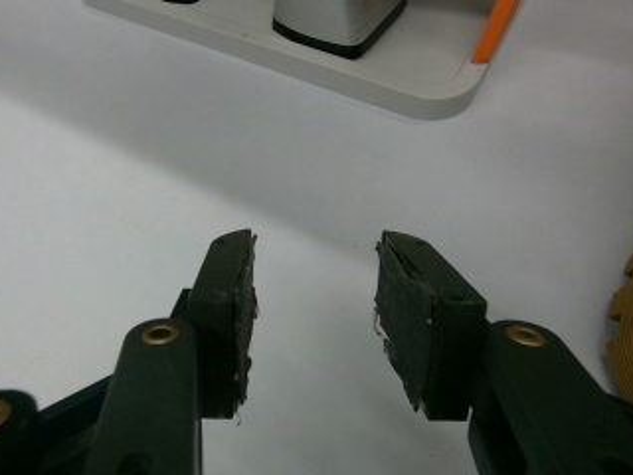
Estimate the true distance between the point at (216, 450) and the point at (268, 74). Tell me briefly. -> approx 6.6 inches
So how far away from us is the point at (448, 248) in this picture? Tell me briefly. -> About 6.4 inches.
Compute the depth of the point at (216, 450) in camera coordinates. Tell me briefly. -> Maybe 5.1 inches.
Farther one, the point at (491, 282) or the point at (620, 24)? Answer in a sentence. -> The more distant is the point at (620, 24).
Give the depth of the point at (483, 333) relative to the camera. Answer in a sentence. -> I'd say 3.0 inches.
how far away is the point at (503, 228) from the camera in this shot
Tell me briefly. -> Somewhere near 6.6 inches.
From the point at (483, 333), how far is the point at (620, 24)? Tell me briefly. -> 8.8 inches or so.
